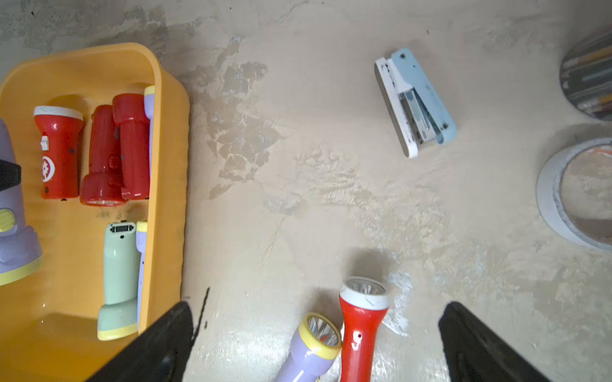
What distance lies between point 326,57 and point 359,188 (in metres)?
0.154

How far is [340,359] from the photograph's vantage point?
28.3 cm

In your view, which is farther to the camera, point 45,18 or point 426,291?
point 45,18

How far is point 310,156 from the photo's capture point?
0.998 feet

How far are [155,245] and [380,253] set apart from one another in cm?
23.4

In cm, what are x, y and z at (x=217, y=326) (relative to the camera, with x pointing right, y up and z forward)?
(-10.4, -14.9, 32.2)

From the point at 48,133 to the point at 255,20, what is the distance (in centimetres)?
30.8

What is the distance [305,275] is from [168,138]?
0.209 meters

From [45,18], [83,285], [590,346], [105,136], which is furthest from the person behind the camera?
[45,18]

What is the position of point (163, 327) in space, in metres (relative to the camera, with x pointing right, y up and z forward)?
(-0.044, -0.039, 0.085)

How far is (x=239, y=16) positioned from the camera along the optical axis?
0.340 m

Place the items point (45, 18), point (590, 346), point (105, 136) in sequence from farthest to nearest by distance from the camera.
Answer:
1. point (45, 18)
2. point (105, 136)
3. point (590, 346)

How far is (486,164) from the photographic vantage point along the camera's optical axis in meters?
0.255

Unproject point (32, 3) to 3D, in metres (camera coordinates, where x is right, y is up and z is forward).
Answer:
(-0.470, 0.302, 0.448)

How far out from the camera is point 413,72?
0.251 meters

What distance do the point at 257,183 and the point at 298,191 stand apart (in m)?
0.053

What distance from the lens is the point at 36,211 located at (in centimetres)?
37.4

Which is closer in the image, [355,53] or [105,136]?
[355,53]

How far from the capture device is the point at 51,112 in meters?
0.347

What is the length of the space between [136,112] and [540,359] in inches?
19.46

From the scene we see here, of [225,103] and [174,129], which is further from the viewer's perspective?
[225,103]

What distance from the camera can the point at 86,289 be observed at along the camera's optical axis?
0.374 meters

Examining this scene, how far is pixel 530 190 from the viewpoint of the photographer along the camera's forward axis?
0.800 feet
